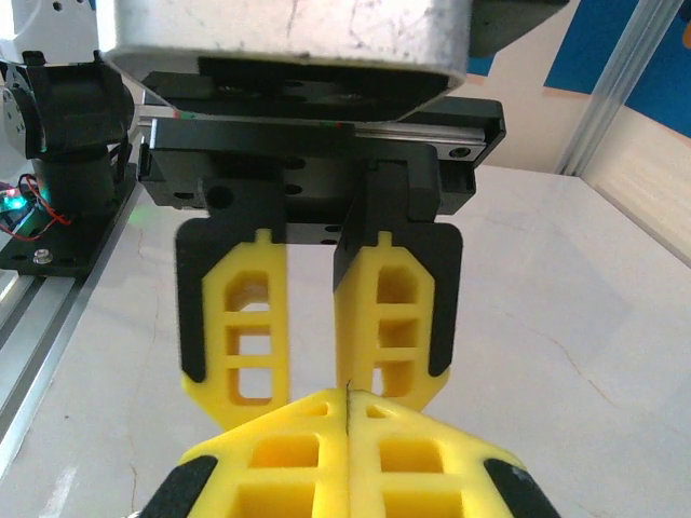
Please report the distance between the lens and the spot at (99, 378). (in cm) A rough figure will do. approx. 28 centimeters
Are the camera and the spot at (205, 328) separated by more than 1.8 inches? yes
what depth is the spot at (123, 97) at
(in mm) approx. 358 millimeters
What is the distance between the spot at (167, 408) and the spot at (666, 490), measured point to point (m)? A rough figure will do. approx. 0.34 meters
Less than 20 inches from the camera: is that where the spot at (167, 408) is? yes
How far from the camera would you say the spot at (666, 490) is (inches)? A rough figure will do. approx. 12 inches
